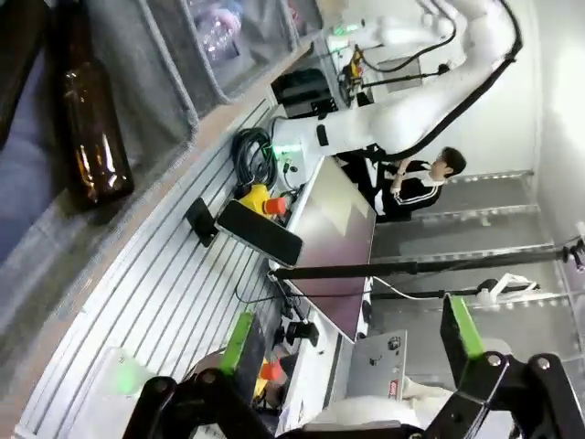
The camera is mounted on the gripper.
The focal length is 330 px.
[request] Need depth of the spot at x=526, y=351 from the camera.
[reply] 79.9 inches.
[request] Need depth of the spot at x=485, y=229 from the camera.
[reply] 115.7 inches.
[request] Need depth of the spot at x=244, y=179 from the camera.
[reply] 29.2 inches.
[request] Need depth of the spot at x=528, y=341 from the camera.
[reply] 81.6 inches.
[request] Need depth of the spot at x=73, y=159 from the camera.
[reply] 8.2 inches.
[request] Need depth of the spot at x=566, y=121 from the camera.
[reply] 83.4 inches.
